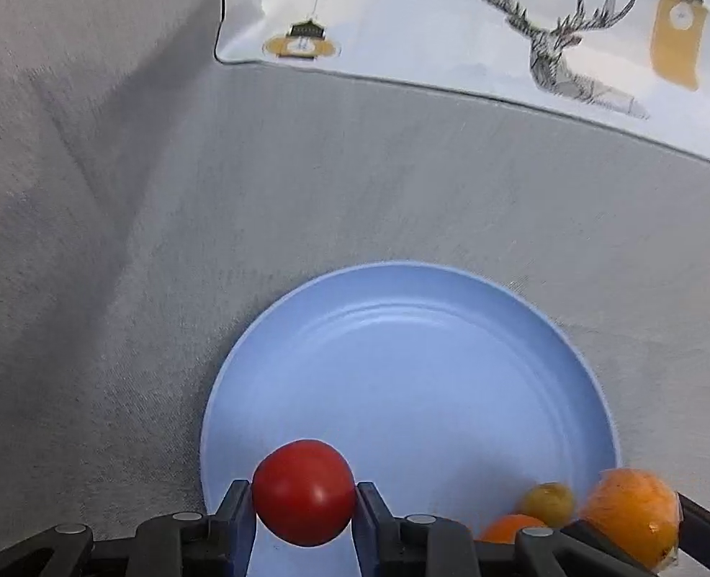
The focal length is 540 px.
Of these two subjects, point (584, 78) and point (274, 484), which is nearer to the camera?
point (274, 484)

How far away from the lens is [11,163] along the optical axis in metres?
0.176

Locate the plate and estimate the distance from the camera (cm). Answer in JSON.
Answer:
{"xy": [467, 345], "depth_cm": 27.2}

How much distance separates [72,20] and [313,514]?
0.246 m

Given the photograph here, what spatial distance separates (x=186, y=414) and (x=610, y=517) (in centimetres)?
19.0

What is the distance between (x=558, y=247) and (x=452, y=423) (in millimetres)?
152

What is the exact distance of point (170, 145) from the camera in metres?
0.324

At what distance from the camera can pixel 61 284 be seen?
0.213 meters

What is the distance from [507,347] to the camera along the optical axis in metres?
0.271

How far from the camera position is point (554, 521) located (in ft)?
0.698

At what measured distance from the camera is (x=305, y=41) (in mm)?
438

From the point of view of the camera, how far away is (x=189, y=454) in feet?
0.756

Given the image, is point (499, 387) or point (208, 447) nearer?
point (208, 447)

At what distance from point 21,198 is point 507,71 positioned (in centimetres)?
40.7

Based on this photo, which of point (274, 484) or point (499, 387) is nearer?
point (274, 484)

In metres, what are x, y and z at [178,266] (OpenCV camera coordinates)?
(-0.098, -0.014, 0.290)

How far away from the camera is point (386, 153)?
362mm

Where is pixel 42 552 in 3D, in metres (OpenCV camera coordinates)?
(-0.054, 0.045, 0.073)
